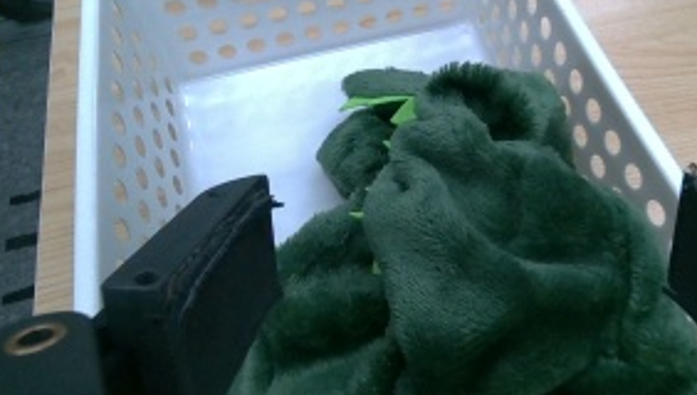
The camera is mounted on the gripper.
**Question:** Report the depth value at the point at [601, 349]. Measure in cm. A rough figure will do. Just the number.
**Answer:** 14

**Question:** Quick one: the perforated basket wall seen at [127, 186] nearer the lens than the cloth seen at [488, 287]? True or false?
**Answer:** False

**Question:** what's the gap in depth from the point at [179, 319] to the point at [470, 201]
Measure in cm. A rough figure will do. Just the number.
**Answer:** 8

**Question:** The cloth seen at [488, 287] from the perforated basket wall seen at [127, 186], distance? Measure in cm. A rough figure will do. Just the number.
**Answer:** 12

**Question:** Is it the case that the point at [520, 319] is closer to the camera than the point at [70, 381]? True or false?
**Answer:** False

